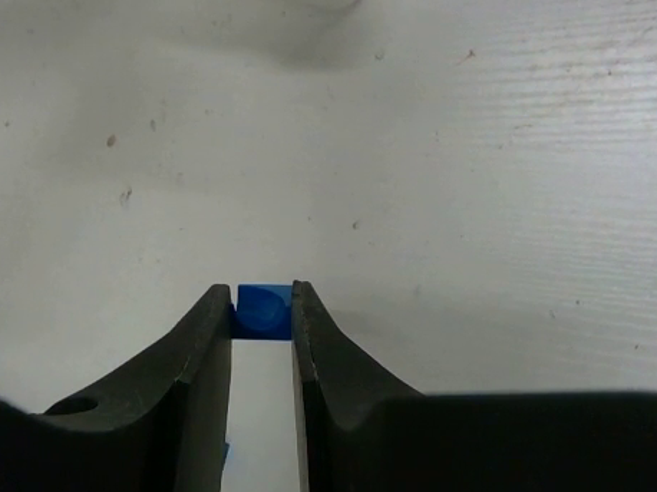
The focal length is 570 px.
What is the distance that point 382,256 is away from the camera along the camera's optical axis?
0.213m

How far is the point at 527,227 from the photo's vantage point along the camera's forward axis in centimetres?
19.6

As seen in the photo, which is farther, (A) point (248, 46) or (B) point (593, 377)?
(A) point (248, 46)

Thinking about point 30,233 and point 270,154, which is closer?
point 270,154

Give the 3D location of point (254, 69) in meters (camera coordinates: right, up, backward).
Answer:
(-0.030, 0.072, -0.227)

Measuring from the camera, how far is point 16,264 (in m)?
0.278

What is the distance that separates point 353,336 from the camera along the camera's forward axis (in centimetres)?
21.8

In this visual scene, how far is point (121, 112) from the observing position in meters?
0.251

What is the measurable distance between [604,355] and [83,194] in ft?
0.736

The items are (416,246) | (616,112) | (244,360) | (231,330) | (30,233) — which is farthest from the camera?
(30,233)

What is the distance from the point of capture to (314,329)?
0.107 meters

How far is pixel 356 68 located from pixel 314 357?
0.147 meters

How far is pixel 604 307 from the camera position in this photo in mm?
189

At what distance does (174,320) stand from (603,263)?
16.8 cm

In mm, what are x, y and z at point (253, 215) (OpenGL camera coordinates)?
(-31, 12, -230)

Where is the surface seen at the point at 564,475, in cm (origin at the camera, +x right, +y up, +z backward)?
(1.3, -1.3, -3.2)

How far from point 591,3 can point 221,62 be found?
0.452 ft

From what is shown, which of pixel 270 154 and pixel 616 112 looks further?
pixel 270 154

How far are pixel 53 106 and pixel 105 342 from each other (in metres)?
0.117

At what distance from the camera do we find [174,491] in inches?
2.48

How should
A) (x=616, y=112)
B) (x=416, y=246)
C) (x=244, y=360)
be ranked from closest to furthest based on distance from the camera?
(x=616, y=112)
(x=416, y=246)
(x=244, y=360)

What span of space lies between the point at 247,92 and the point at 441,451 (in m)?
0.213

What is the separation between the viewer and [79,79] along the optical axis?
0.259 meters
